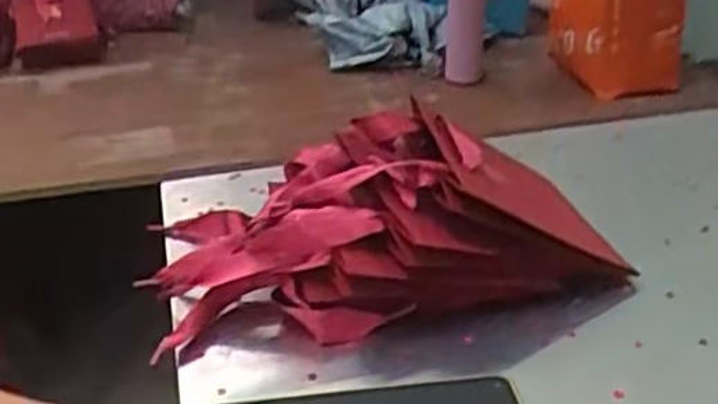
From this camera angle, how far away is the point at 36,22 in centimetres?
147.1

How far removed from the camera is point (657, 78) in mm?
1476

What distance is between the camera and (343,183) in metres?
0.521

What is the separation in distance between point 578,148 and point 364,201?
265 millimetres

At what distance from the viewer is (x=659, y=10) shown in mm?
1423

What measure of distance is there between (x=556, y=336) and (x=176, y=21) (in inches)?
54.53

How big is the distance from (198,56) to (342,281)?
1323 millimetres

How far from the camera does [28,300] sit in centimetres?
138.9

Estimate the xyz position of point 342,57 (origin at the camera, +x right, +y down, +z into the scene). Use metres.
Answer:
(-0.033, -0.285, 1.657)

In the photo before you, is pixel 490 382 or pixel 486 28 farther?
pixel 486 28

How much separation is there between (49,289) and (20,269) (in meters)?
0.057

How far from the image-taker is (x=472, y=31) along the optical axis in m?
1.698

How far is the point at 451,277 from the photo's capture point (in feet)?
1.635

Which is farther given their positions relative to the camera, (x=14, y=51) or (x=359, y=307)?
(x=14, y=51)

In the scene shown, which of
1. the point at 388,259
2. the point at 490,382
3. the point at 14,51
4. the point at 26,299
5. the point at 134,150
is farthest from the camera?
the point at 14,51

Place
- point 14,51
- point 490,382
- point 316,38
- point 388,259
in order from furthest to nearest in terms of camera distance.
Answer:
point 316,38, point 14,51, point 388,259, point 490,382

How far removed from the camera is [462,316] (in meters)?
0.510

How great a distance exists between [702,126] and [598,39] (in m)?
0.847

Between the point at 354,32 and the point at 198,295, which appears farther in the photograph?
the point at 354,32

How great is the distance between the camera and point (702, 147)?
678 mm

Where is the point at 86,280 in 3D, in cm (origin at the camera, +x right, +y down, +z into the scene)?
(-43.8, 12.6, 134.9)

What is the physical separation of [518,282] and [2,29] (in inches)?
49.80

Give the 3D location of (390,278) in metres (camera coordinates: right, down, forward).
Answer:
(0.018, 0.044, 0.486)
